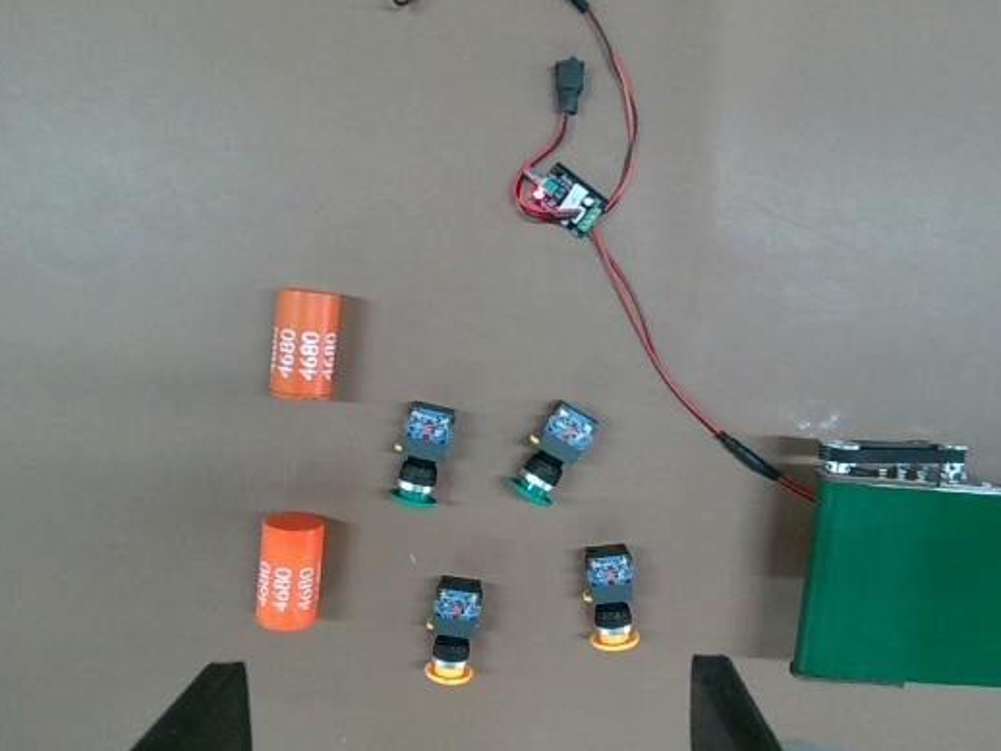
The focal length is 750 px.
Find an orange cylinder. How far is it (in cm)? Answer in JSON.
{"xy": [308, 315], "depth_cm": 54.0}
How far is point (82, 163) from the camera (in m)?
0.560
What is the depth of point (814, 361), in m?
0.589
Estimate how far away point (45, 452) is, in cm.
59.1
